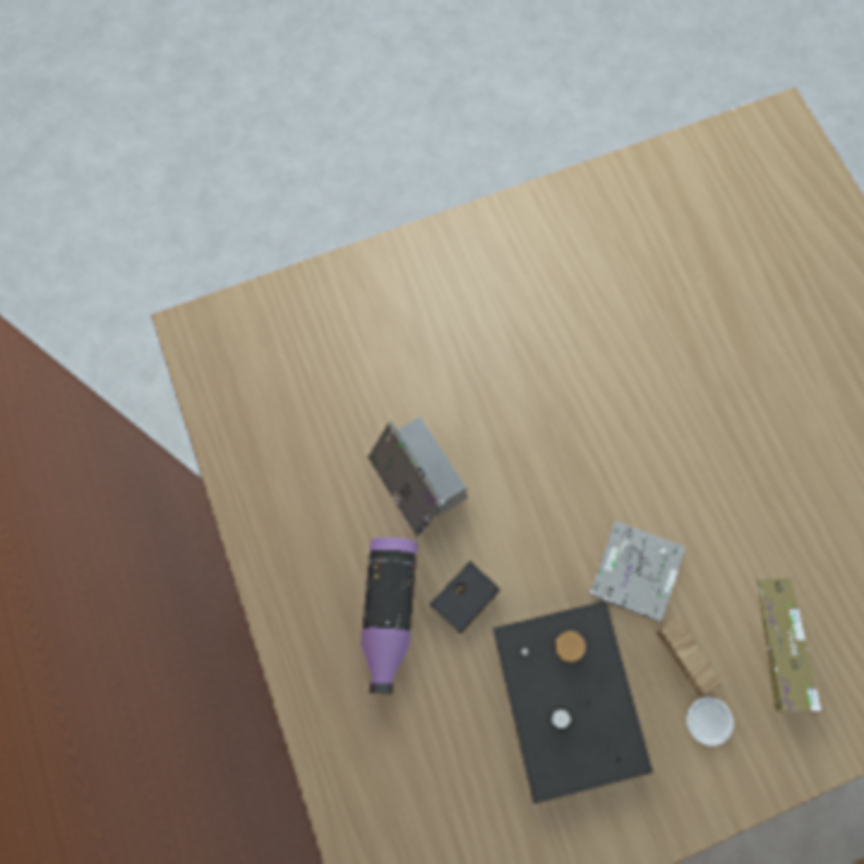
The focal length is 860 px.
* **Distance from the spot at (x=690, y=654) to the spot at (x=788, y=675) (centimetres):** 12.8
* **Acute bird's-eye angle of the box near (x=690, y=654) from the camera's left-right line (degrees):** 59
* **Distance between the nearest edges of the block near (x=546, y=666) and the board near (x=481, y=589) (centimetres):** 2.7
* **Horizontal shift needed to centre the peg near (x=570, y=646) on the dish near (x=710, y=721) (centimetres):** 19.7
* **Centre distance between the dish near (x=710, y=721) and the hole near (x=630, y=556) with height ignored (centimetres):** 22.6
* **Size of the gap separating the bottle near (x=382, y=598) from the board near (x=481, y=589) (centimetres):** 2.1
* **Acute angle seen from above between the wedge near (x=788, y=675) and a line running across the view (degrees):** 89
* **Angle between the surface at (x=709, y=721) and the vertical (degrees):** 90
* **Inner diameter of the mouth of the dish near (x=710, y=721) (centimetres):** 5.2
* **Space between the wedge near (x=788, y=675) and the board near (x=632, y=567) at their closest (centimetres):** 10.3
